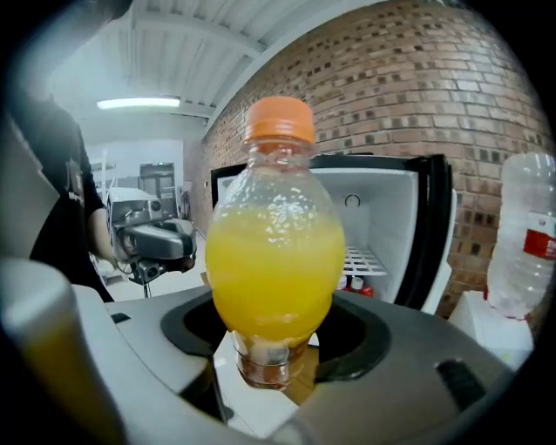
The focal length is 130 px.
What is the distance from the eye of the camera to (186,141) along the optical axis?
7.063ft

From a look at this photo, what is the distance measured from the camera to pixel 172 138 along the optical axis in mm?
1952

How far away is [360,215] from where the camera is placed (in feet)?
1.228

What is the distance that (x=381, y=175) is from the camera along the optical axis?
183 millimetres

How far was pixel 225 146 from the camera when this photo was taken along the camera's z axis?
1540 mm

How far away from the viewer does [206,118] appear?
2.056 meters

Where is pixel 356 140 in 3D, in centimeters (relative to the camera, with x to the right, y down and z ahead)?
(37.9, -38.9, 51.0)

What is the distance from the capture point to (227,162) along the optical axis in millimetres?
1561

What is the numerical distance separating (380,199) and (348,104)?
1.921ft

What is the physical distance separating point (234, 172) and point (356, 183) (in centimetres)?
28.1

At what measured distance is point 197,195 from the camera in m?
2.881

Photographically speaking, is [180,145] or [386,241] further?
[180,145]

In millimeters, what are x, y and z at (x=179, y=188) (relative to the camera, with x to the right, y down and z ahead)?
(-2279, -770, 2543)

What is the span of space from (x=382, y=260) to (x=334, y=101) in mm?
791

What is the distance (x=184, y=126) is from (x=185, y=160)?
73.0 centimetres

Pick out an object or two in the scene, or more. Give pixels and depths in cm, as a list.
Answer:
- bottle (276, 251): 4.5 cm

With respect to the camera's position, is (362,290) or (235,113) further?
(235,113)

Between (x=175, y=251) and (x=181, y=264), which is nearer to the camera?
(x=175, y=251)
